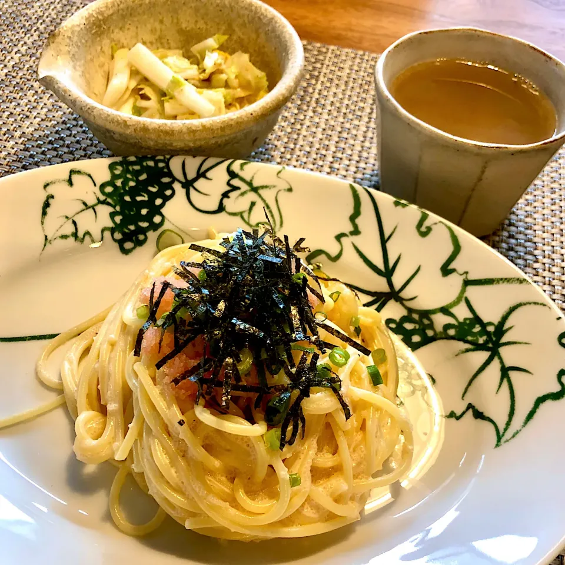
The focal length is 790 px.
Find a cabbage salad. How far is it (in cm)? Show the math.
Position in the image: (183, 82)
Edges: (107, 83), (266, 80)
Size in the image = √((266 - 107)² + (83 - 80)²) = 159 px
Physical size ≈ 7.7 cm
Depth = focal length × physical size / size in the image = 790 × 7.7 / 159 = 38.3 cm
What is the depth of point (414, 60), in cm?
37.1
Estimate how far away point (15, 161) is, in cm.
38.6
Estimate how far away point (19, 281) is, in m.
0.32
